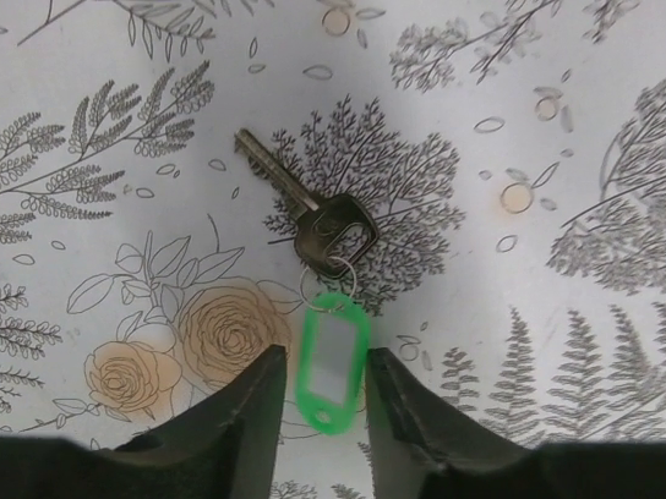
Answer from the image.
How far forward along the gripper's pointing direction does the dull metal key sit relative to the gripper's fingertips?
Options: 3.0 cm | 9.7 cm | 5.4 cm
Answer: 3.0 cm
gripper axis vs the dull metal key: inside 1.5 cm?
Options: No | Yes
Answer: No
